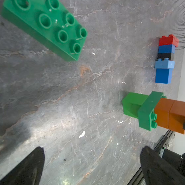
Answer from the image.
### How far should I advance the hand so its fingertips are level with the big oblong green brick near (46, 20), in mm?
35 mm

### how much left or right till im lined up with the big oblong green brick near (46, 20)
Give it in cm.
Left by 3.5 cm

